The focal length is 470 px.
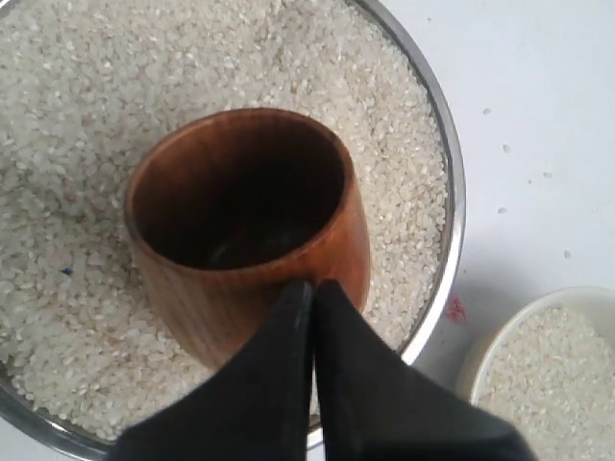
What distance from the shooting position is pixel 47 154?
0.600 feet

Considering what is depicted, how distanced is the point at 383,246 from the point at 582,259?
147 millimetres

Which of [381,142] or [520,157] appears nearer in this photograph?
[381,142]

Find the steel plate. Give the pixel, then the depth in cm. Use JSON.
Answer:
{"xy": [453, 192], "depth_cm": 23.4}

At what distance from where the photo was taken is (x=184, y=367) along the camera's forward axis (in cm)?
19.4

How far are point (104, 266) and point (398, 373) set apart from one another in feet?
0.47

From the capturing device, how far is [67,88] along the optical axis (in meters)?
0.20

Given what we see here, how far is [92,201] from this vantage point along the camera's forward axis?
0.18 metres

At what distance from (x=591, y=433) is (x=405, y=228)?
13.4cm

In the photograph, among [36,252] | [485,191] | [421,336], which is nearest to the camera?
[36,252]

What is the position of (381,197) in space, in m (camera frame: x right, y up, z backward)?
(0.035, 0.007, -0.226)

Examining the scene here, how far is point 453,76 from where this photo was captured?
0.28m

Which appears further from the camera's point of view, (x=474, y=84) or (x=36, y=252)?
(x=474, y=84)

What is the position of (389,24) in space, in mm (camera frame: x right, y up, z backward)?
(40, 92, -234)

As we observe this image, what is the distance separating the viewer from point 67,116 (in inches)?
7.49

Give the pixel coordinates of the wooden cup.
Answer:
[240,181]

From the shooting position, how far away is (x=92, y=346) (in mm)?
186

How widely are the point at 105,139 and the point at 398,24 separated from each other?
0.484 ft

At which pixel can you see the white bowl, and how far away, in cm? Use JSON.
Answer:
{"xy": [501, 337], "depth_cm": 21.0}

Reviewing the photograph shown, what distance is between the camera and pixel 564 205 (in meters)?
0.29
